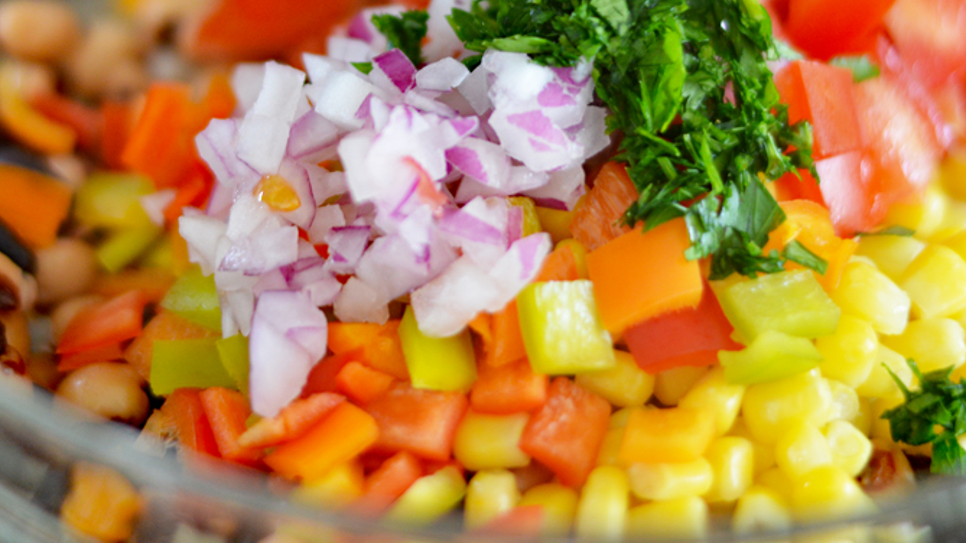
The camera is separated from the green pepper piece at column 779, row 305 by 183 mm.
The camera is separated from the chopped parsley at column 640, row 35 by 186 mm.
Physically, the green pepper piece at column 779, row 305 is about 12 mm in length.
